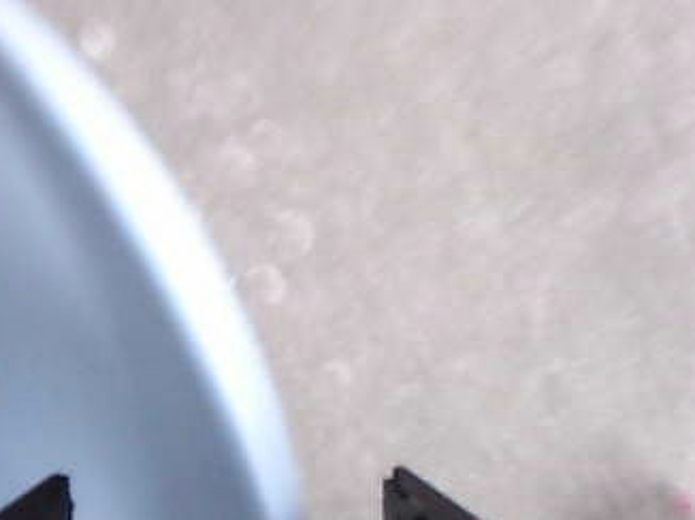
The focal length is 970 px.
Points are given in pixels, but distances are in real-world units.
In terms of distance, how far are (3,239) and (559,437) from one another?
240mm

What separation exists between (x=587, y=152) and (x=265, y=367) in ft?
0.534

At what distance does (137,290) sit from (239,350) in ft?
0.067

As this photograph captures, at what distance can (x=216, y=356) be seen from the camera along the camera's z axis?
160 millimetres

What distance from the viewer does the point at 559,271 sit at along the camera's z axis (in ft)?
1.249

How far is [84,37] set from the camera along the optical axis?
1.134 feet

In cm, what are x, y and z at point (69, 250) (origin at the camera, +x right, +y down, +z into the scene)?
(-4.7, -0.2, 16.2)

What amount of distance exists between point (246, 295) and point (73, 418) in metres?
0.166

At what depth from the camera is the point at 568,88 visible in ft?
1.338

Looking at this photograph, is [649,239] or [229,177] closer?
[229,177]

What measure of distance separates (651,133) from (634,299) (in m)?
0.074

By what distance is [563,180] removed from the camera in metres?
0.393

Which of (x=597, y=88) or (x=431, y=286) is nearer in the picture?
(x=431, y=286)

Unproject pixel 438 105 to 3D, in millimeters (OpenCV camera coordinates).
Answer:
(36, -62, 399)

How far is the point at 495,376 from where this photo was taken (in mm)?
353

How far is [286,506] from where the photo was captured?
0.555ft

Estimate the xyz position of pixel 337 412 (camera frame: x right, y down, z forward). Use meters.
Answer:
(-0.003, 0.053, 0.336)

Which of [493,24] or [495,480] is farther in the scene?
[493,24]

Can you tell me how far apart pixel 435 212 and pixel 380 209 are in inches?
0.92

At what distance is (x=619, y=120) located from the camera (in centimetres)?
40.9

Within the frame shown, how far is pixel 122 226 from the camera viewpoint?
0.157m

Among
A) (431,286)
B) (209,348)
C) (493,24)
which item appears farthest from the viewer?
(493,24)

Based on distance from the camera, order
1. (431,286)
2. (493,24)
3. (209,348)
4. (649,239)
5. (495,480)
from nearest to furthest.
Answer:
(209,348)
(495,480)
(431,286)
(649,239)
(493,24)
